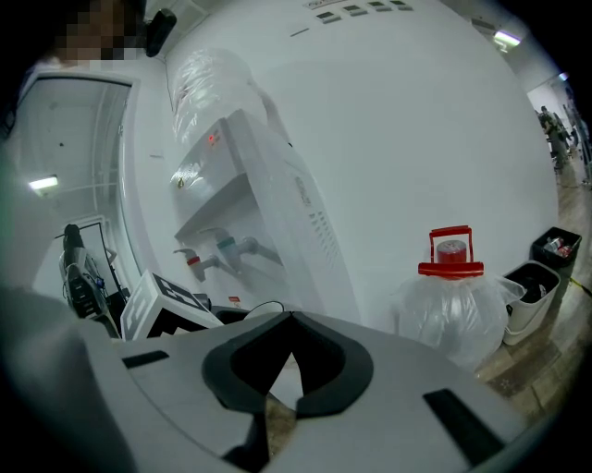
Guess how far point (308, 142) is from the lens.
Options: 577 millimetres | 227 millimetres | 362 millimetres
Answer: 362 millimetres
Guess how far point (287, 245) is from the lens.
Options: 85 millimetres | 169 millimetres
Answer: 169 millimetres
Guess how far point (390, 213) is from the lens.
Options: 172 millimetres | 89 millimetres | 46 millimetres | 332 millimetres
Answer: 332 millimetres
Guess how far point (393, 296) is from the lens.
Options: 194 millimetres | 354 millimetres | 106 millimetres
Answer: 354 millimetres
